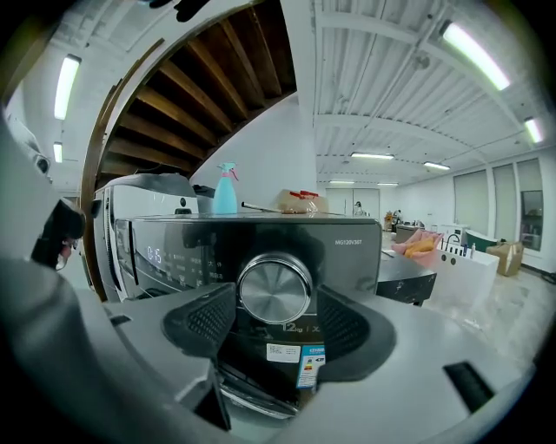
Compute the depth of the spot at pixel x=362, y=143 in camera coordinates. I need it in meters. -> 2.83
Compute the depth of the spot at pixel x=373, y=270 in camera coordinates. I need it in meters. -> 0.10
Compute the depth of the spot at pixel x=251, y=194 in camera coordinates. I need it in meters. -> 1.69
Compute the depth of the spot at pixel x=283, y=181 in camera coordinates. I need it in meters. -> 1.66
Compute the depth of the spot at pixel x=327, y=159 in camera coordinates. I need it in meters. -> 4.09
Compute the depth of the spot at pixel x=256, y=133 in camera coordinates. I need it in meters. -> 1.56
